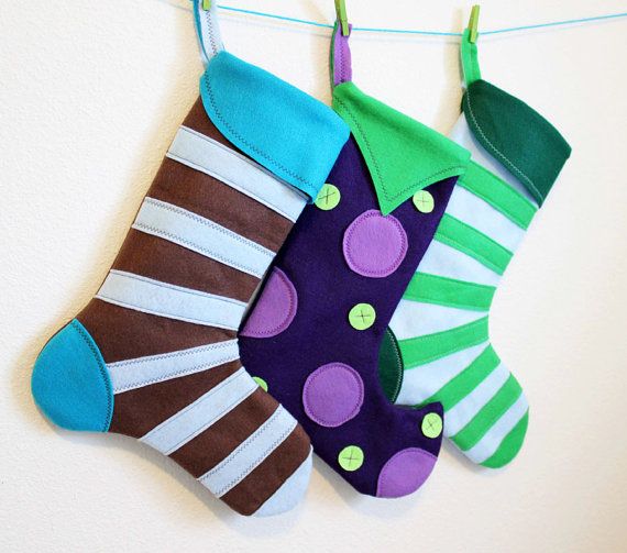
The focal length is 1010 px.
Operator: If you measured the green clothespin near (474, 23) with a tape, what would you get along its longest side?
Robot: 3.9cm
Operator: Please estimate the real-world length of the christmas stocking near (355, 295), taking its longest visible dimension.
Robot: 41.5cm
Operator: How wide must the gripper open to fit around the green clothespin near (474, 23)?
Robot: 0.9cm
